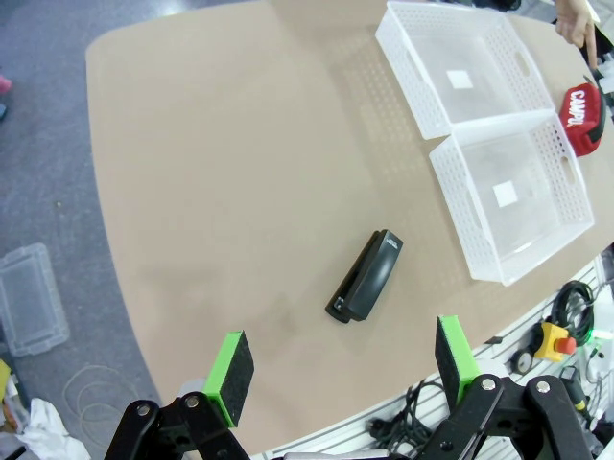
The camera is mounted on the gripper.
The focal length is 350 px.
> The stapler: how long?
around 120 millimeters
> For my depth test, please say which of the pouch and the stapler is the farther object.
the pouch
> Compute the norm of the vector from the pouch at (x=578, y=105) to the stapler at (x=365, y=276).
around 660 millimeters
